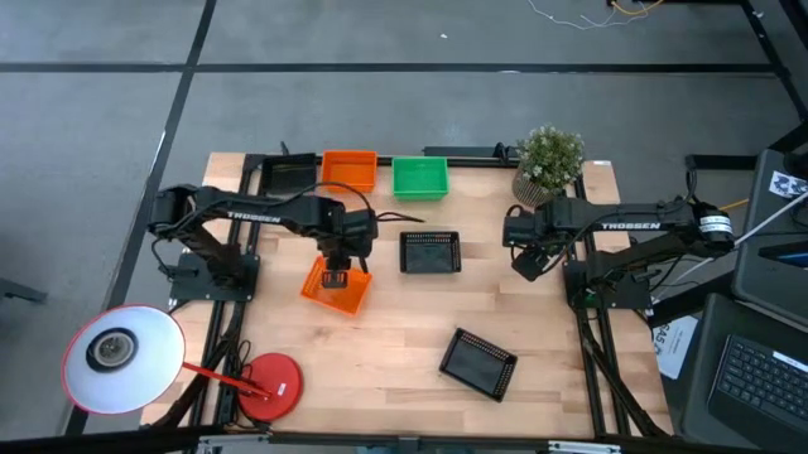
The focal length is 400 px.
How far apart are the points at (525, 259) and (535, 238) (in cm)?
13.3
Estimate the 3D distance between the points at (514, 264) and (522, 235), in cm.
12.2
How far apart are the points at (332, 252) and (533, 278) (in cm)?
44.1
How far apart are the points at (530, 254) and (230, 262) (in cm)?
67.7
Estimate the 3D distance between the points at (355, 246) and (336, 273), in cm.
7.2
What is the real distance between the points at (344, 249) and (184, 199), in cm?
31.6
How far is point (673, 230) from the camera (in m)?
0.672
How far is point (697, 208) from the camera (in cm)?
71.0
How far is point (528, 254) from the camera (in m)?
0.921
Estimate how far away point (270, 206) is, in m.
0.718
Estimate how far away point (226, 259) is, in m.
0.895
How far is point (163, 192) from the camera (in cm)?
68.8
